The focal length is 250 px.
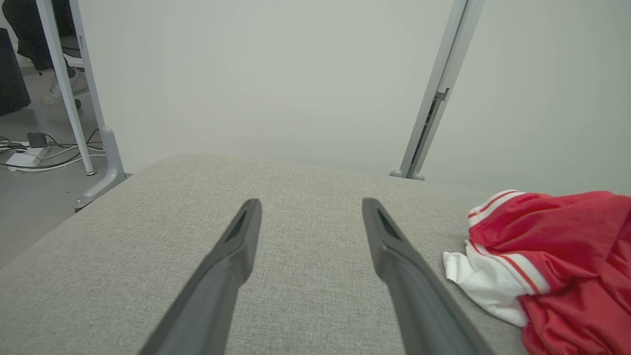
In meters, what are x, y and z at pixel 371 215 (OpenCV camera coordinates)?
(0.020, 0.014, 0.093)

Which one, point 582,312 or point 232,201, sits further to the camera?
point 232,201

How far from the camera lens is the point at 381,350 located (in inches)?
7.28

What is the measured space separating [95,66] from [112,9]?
176mm

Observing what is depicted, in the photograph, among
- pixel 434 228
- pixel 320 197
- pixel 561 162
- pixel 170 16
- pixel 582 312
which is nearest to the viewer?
pixel 582 312

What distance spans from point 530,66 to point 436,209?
1.911ft

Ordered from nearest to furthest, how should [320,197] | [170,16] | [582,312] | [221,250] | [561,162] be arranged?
[221,250] < [582,312] < [320,197] < [170,16] < [561,162]

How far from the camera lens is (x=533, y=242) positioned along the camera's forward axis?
0.21 m

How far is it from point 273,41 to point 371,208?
69.7cm

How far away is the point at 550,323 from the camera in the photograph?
17.8 centimetres

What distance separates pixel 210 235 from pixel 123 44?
0.74 metres

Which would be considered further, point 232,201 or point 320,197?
point 320,197

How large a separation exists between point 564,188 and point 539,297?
34.06 inches

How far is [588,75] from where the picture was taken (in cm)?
64.5

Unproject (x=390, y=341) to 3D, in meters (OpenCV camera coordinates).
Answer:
(0.059, 0.128, 0.191)

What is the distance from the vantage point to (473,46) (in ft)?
2.11

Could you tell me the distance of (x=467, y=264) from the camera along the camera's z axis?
0.24m

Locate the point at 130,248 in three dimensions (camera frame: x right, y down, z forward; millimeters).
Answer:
(-184, 70, 246)

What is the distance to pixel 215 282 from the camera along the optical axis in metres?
0.07

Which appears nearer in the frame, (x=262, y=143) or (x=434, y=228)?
(x=434, y=228)

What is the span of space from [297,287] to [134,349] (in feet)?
0.41

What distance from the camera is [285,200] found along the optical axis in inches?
13.51

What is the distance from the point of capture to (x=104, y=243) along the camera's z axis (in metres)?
0.25
